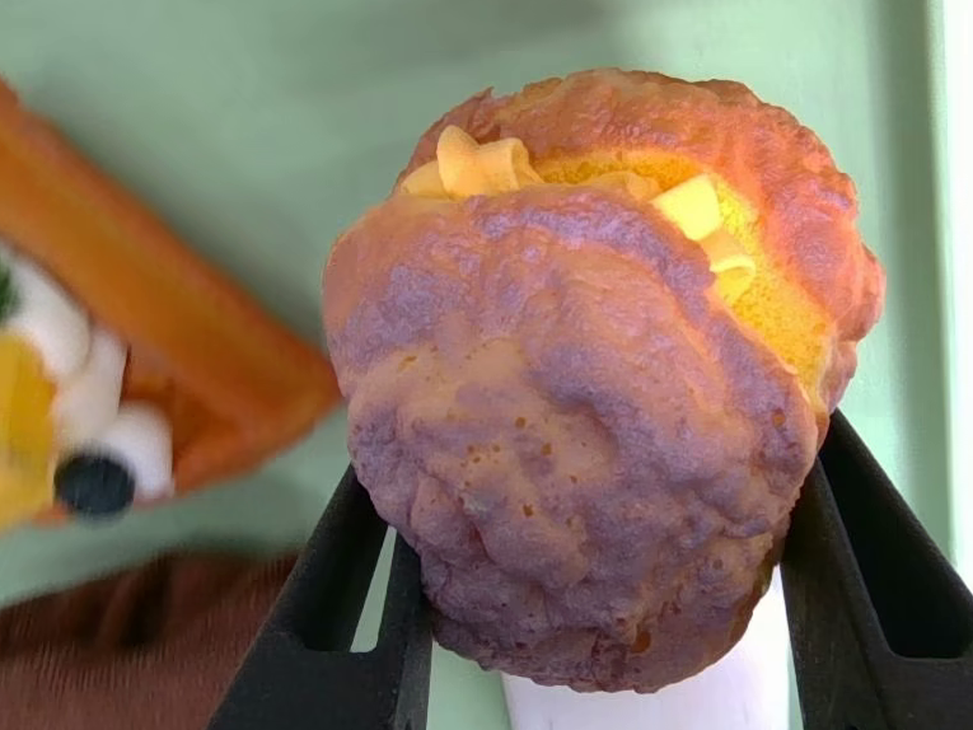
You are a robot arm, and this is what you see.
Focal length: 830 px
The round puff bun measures 6.3 cm across.
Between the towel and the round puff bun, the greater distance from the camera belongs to the towel.
